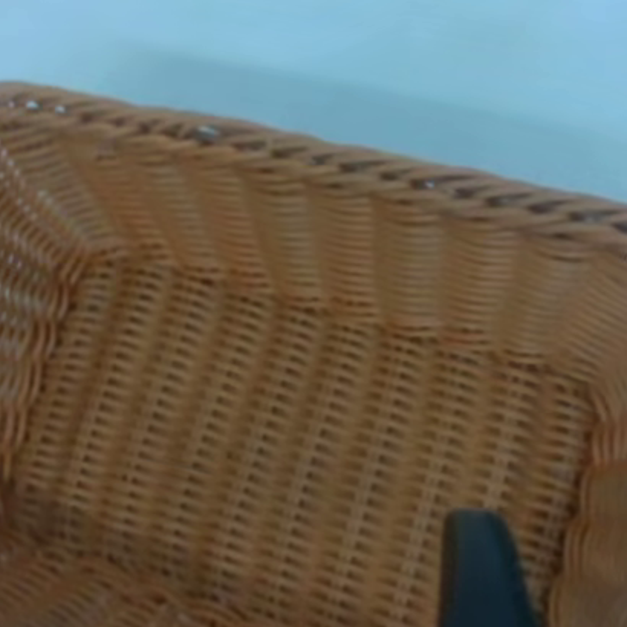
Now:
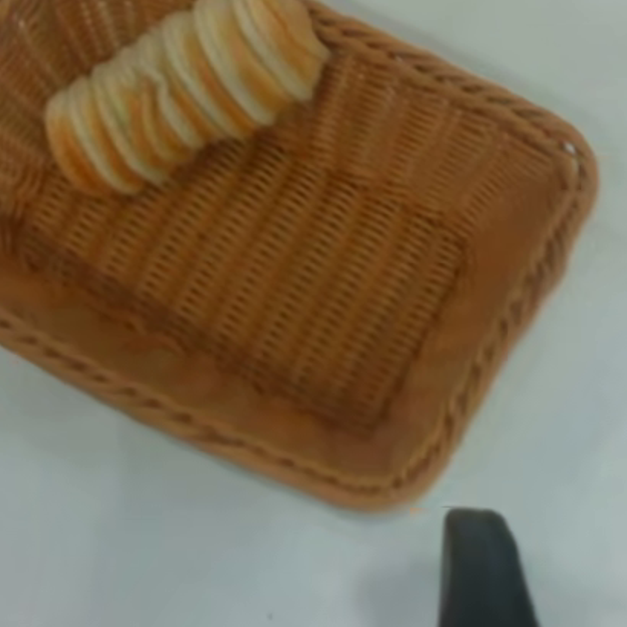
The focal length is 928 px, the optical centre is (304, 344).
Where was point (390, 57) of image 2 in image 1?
[416, 186]
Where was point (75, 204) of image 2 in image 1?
[71, 445]
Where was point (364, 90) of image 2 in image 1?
[394, 233]
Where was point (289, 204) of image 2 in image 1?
[337, 385]
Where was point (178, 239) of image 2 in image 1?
[201, 464]
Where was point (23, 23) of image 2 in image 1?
out of view
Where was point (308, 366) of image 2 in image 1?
[406, 612]
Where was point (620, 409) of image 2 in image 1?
out of view
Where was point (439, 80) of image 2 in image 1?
[493, 203]
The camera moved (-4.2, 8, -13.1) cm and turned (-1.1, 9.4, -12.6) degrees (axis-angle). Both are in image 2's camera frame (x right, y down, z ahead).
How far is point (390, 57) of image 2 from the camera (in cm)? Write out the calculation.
In image 1: (416, 186)
Lens distortion: small
With the camera's turn undone = (416, 186) rotated by (1.1, -9.4, 12.6) degrees = (298, 181)
Shift in y = 181 − 57 = 124 px
Pixels from centre = 181 − 344 = -163 px
Depth = (focal length × move down − pixels from centre × move ahead) ÷ shift = (928 × 8 − (-163) × (-13.1)) ÷ 124 = (7424 − 2135.3) ÷ 124 = 5288.7 ÷ 124 = 42.7 cm
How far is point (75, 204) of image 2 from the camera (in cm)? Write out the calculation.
In image 1: (71, 445)
Lens distortion: small
With the camera's turn undone = (71, 445) rotated by (1.1, -9.4, 12.6) degrees = (-114, 359)
Shift in x = -114 − 75 = -189 px
Pixels from centre = -114 − 304 = -418 px
Depth = (focal length × move right − pixels from centre × move ahead) ÷ shift = (928 × (-4.2) − (-418) × (-13.1)) ÷ (-189) = (-3897.6 − 5475.8) ÷ (-189) = -9373.4 ÷ (-189) = 49.6 cm
